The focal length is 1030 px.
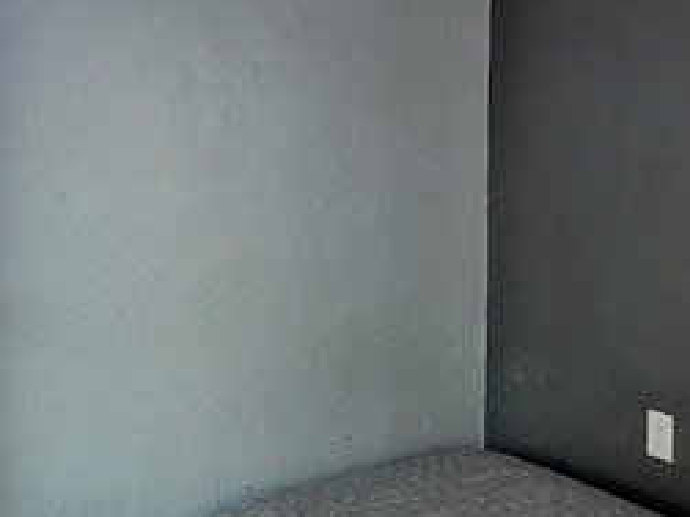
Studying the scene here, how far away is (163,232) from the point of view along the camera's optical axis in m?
2.61

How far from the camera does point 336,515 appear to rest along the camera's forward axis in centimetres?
262

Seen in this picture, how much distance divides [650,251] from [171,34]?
133cm

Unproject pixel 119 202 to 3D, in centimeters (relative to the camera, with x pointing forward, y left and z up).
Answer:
(254, 53, 14)

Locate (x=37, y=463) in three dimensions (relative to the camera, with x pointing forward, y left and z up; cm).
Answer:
(251, 70, -46)

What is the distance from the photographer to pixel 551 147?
2.89 meters

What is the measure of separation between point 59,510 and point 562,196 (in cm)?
152

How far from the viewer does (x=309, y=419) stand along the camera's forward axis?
289 cm

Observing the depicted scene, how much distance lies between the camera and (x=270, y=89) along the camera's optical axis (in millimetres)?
2713

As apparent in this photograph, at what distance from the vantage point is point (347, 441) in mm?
2971

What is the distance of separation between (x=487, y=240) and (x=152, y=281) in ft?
3.48

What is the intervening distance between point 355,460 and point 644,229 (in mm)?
1049

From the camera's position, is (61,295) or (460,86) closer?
(61,295)

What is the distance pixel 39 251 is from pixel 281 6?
869 millimetres

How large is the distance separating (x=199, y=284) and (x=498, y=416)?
1.05m

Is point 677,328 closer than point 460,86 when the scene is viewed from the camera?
Yes

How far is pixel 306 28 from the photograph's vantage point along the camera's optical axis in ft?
9.03

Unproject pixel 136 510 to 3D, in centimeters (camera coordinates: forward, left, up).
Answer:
(266, 50, -61)

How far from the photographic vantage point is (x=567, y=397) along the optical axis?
291 centimetres

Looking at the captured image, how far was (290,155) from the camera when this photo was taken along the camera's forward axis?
277 centimetres
